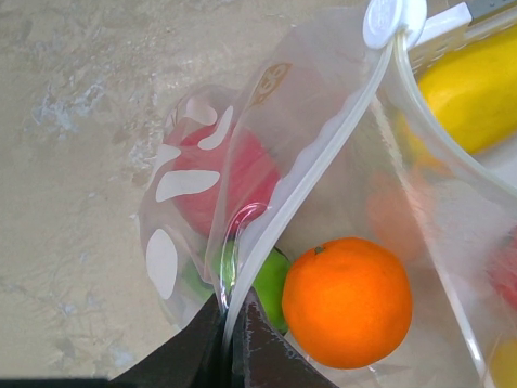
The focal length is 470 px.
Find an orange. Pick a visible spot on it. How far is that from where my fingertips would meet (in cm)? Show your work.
Where the fingertips would meet: at (235, 292), depth ≈ 14.8 cm
Orange: at (347, 300), depth ≈ 24.5 cm
Forward = object depth - fingertip depth = 24.5 - 14.8 = 9.7 cm
Right of the fingertips ≈ 5.3 cm
Down from the fingertips ≈ 2.0 cm
Total distance = √(forward² + right² + down²) = √(9.7² + 5.3² + 2.0²) = 11.2 cm
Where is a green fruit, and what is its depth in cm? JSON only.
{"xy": [271, 276], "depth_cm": 28.0}
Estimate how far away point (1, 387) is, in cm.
3.2
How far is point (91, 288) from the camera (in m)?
0.39
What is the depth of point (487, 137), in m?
0.28
